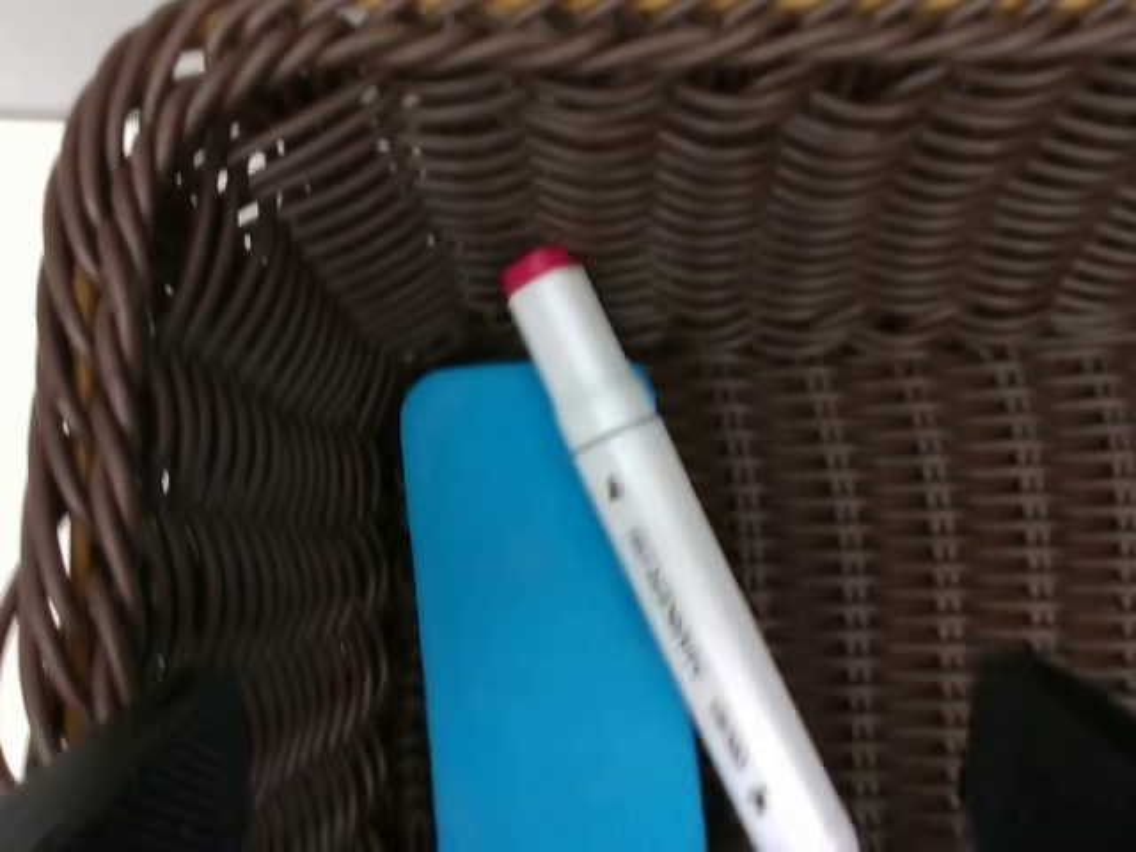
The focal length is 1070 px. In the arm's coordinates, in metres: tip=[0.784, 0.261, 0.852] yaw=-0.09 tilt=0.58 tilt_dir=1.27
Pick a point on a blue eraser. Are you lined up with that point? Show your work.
Blue eraser: at (515, 657)
Going straight down, the gripper lands at: (515, 648)
Gap right in the picture ≈ 0.000 m
Gap up in the picture ≈ -0.002 m
Picture right, in the arm's axes = (cos(yaw), sin(yaw)) = (cos(-0.09), sin(-0.09)) = (0.996, -0.090)
Picture up, in the arm's axes = (-sin(yaw), cos(yaw)) = (0.090, 0.996)
Move = gap right × picture right + gap up × picture up = 0.000 × (0.996, -0.090) + (-0.002) × (0.090, 0.996) = (0.000, -0.002) m
Goal = tip + move = (0.784, 0.261) + (0.000, -0.002) = (0.784, 0.259) m
Distance to move = √(0.000² + (-0.002)²) = 0.002 m
Lined up (within 0.02 m)? 0.002 < 0.02, so yes
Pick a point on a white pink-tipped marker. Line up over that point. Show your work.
White pink-tipped marker: at (659, 552)
Going straight down, the gripper lands at: (515, 648)
Gap right in the picture ≈ 0.030 m
Gap up in the picture ≈ 0.021 m
Picture right, in the arm's axes = (cos(yaw), sin(yaw)) = (cos(-0.09), sin(-0.09)) = (0.996, -0.090)
Picture up, in the arm's axes = (-sin(yaw), cos(yaw)) = (0.090, 0.996)
Move = gap right × picture right + gap up × picture up = 0.030 × (0.996, -0.090) + 0.021 × (0.090, 0.996) = (0.032, 0.018) m
Goal = tip + move = (0.784, 0.261) + (0.032, 0.018) = (0.816, 0.279) m
Distance to move = √(0.032² + 0.018²) = 0.037 m
Lined up to begin with (within 0.02 m)? 0.037 ≥ 0.02, so no
